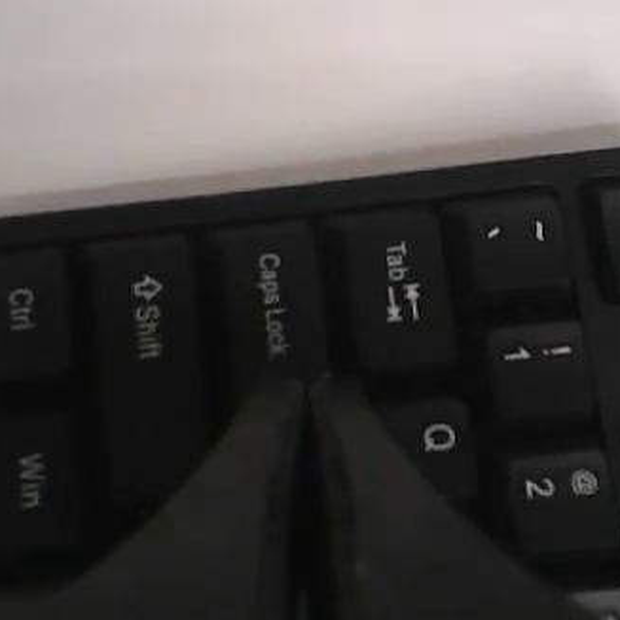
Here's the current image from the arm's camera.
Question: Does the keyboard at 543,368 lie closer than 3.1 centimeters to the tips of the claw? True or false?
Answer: false

